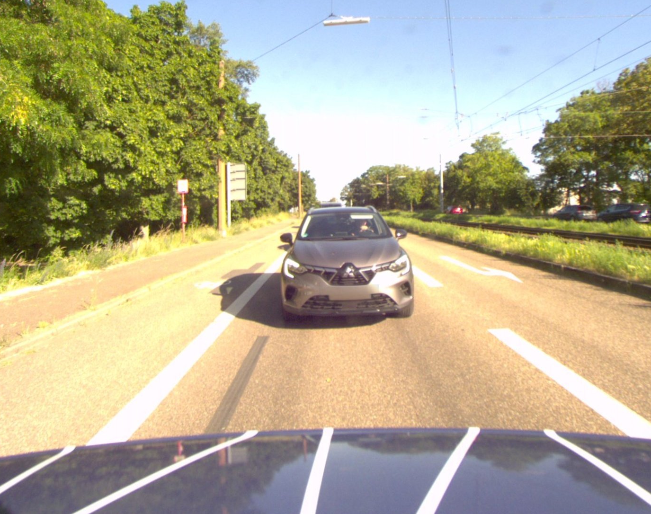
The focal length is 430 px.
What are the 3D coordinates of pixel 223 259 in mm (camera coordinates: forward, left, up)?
(14920, 3505, -43)

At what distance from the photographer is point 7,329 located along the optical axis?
6513 millimetres

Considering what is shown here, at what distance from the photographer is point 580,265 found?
9209 millimetres

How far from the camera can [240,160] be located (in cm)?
3275

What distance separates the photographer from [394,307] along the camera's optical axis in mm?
5427

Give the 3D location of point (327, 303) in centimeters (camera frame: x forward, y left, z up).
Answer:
(530, -3, -54)

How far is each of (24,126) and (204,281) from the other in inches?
230

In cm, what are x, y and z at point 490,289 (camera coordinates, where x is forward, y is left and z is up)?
(850, -323, -60)

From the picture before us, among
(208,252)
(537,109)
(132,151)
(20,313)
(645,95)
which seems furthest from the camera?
(645,95)

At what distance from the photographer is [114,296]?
28.7 feet

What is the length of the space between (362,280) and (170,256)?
12599mm

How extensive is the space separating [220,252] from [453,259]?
29.5ft

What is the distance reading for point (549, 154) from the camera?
140 ft

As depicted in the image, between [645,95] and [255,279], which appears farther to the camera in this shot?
[645,95]

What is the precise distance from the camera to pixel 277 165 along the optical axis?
48318 millimetres

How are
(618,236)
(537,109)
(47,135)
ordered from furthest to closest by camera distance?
(537,109), (618,236), (47,135)

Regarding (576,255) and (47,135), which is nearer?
(47,135)

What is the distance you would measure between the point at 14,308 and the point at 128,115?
23.7 ft

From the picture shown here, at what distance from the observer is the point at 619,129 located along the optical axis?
34.6m

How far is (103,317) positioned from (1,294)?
11.9 feet

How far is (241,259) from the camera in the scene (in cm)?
1566

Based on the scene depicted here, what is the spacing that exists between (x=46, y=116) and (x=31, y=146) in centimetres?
92

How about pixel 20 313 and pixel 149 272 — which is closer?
pixel 20 313
